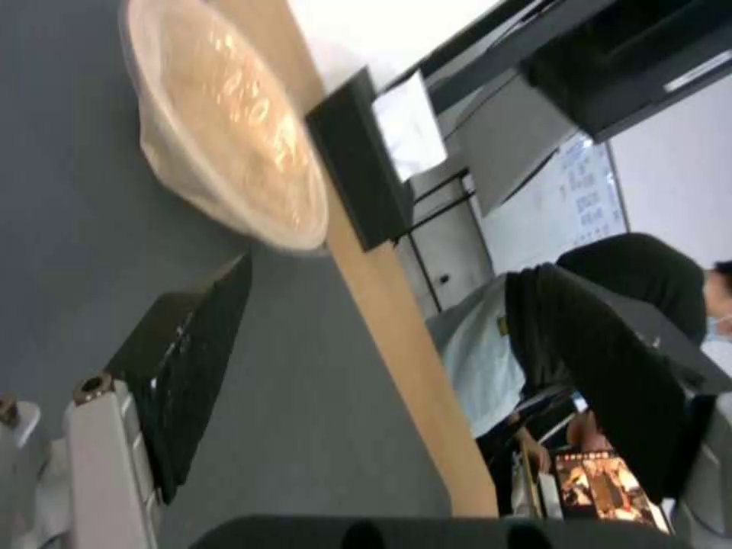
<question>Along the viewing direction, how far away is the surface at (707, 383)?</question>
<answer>7.3 centimetres</answer>
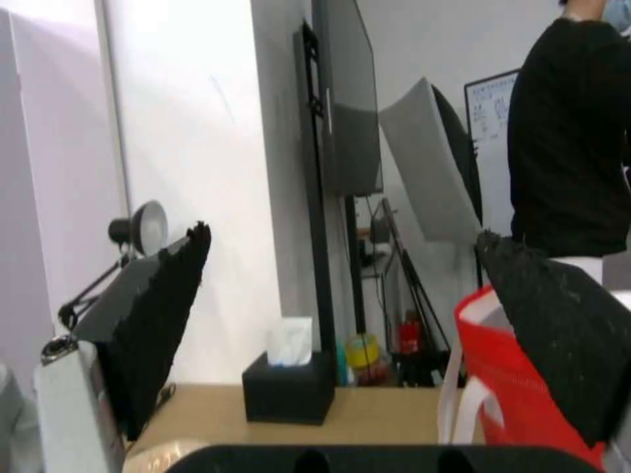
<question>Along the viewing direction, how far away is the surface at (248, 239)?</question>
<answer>91.2 centimetres</answer>
